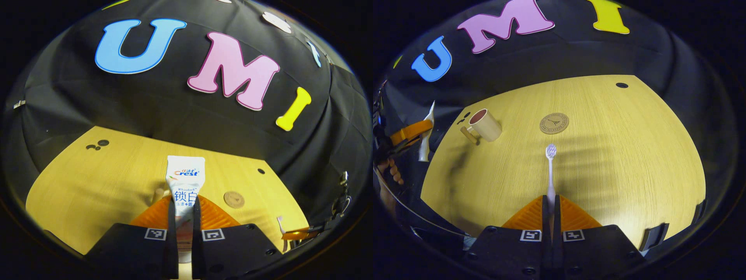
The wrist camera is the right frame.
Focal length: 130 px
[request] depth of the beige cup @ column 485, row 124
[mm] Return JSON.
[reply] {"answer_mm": 327}
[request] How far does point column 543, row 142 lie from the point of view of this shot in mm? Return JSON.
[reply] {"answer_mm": 344}
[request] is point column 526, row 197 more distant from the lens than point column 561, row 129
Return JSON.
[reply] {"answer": false}
